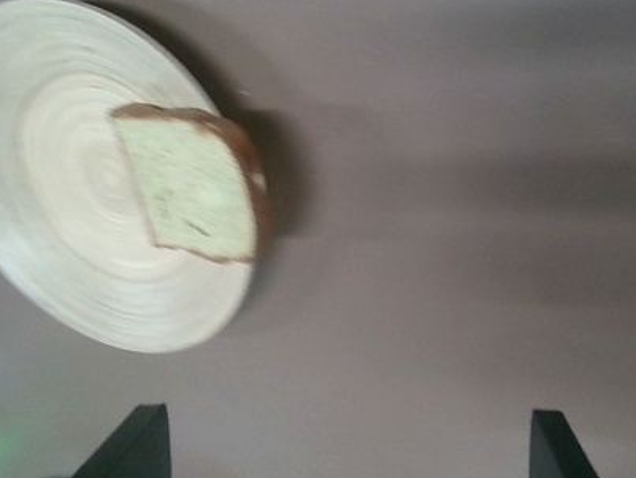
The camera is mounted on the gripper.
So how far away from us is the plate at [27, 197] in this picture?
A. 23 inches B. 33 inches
A.
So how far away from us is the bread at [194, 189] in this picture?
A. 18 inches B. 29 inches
A.
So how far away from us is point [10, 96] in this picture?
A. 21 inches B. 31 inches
A.
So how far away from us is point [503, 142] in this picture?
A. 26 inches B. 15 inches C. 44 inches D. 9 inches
B.
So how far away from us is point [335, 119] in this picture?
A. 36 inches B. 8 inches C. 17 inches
C.
